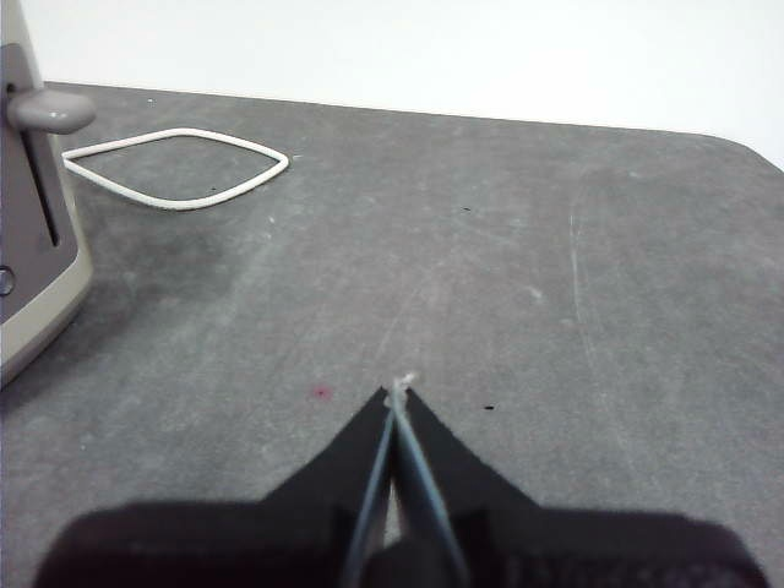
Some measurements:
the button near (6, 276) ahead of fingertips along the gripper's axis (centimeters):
12.1
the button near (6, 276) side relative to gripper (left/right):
left
